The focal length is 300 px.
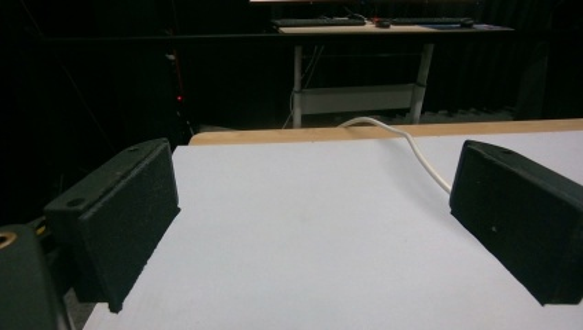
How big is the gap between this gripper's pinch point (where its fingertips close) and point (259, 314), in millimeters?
146

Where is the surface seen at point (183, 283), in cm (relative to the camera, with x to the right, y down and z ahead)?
(-8.4, 9.3, 23.2)

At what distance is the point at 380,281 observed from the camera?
0.767 feet

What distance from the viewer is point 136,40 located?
998 millimetres

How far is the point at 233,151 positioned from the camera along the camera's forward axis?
43.2 cm

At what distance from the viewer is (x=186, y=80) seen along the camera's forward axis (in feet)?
6.55

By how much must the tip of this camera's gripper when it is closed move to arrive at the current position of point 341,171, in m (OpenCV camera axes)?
(0.055, 0.006, 0.274)

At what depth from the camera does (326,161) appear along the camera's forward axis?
408 millimetres

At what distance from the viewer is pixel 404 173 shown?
37.9 cm

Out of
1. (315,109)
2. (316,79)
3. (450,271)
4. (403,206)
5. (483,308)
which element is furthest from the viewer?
(316,79)

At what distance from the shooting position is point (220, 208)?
316 mm

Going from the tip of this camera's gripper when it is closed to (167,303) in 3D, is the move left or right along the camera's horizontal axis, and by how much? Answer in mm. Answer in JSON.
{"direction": "left", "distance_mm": 101}

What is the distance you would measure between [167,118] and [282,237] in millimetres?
1345

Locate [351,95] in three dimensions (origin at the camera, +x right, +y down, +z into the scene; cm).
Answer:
(38.8, -45.5, 194.5)

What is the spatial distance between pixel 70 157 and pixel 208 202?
42.57 inches

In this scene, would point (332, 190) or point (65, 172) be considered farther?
point (65, 172)

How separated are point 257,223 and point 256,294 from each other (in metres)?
0.08

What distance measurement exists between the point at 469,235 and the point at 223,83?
1948mm

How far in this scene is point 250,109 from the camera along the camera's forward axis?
2110 mm

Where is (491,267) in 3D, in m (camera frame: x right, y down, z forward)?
(0.166, 0.085, 0.246)

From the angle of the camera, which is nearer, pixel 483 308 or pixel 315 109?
pixel 483 308

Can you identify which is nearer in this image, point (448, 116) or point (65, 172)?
point (65, 172)

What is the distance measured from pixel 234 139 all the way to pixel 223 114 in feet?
5.48

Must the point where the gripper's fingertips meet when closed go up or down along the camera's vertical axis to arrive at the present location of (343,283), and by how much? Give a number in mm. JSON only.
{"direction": "down", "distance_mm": 91}

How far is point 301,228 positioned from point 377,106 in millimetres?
1850

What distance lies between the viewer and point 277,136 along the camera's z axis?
53.4cm

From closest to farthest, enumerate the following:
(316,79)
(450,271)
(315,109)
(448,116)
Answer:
(450,271), (315,109), (316,79), (448,116)
